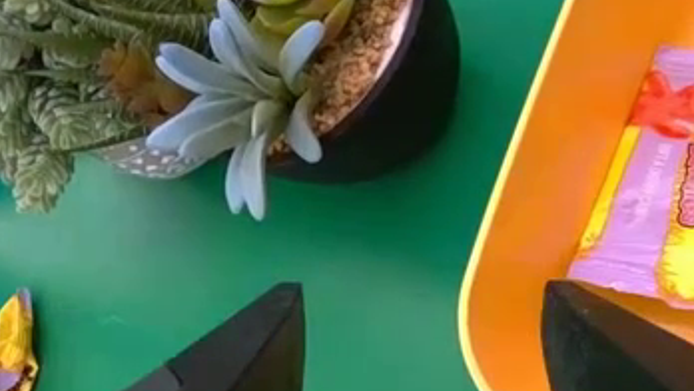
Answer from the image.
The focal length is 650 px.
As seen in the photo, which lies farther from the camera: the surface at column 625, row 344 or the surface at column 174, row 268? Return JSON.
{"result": "surface at column 174, row 268"}
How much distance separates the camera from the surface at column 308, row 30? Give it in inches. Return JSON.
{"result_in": 6.7}
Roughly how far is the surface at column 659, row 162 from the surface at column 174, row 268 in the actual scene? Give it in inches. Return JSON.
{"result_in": 8.7}
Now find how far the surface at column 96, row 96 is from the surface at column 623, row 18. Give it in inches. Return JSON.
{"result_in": 7.3}
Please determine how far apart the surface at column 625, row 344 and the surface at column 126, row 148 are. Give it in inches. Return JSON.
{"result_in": 9.9}
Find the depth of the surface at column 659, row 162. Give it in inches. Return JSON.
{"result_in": 7.3}
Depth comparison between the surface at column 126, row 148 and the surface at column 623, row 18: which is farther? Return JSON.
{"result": "surface at column 126, row 148"}
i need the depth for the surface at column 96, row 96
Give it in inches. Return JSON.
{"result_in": 9.8}
